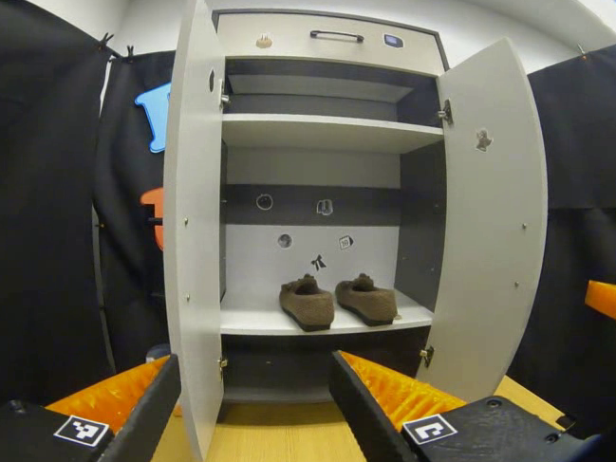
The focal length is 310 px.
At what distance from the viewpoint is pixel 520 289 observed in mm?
355

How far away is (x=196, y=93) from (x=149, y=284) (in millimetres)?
928

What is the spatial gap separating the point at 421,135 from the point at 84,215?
1.066 m

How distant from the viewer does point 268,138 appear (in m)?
0.654

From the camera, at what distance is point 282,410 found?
2.048 ft

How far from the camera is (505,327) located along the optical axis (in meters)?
0.373

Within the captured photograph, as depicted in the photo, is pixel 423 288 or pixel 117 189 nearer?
pixel 423 288

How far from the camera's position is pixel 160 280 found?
1.003m

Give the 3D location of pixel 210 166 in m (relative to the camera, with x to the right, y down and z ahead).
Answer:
(-0.139, -0.106, 0.410)

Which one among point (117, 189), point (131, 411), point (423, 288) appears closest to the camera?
point (131, 411)

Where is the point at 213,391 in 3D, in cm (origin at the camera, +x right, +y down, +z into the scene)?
(-14.7, 30.5, 42.2)

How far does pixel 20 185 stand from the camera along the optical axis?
1.829 ft

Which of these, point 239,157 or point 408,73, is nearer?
point 408,73

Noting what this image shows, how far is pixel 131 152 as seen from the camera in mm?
932

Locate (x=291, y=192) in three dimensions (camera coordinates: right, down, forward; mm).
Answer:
(-41, -115, 780)

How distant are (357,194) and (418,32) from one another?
0.507 m

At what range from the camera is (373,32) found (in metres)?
0.498

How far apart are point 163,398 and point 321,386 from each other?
1.994ft

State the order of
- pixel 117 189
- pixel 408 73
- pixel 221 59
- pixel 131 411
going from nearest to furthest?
pixel 131 411
pixel 221 59
pixel 408 73
pixel 117 189

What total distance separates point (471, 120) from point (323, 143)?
0.356m

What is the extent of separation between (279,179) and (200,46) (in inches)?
19.57

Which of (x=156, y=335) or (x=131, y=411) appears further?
(x=156, y=335)

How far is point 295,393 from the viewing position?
0.580m
